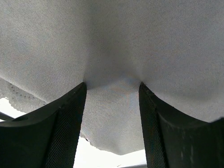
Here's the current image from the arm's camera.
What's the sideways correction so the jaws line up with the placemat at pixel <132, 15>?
1.5 cm right
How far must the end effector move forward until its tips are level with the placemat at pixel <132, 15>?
1.0 cm
